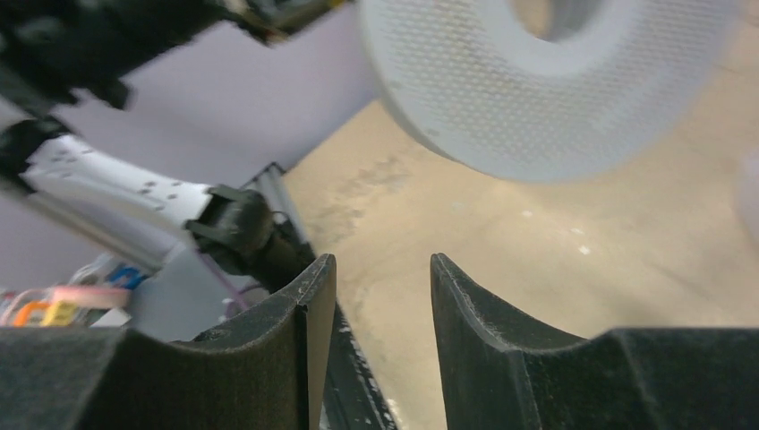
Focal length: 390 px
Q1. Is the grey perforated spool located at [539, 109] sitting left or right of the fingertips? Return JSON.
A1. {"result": "right"}

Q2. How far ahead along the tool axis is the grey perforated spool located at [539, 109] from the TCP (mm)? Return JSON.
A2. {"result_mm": 84}

